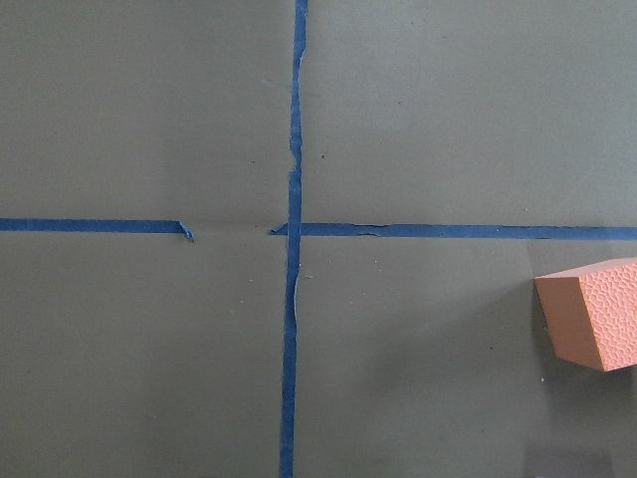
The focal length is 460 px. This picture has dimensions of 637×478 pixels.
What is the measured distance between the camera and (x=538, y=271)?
347mm

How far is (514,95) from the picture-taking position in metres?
0.36

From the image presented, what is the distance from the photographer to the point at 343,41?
36.7cm

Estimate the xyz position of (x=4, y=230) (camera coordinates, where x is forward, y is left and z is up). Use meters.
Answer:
(0.361, 0.248, 0.005)

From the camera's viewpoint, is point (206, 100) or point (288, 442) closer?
point (288, 442)

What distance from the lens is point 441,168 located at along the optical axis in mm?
356

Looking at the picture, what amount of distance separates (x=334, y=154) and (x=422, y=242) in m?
0.10

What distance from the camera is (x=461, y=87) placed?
36.1cm

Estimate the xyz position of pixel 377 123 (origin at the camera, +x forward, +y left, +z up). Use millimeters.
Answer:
(360, -45, 89)

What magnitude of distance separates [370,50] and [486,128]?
0.11m

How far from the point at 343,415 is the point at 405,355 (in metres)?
0.06

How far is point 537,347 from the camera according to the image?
13.45 inches

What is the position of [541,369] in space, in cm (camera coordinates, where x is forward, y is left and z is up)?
(34.0, -16.4, -9.8)

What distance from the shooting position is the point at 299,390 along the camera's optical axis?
0.34 m

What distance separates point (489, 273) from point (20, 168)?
37.5 cm

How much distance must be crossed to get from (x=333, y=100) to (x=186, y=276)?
0.18 metres

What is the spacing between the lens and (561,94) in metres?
0.36

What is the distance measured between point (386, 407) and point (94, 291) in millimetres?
239

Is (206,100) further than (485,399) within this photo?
Yes

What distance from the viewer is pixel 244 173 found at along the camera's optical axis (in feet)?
1.18
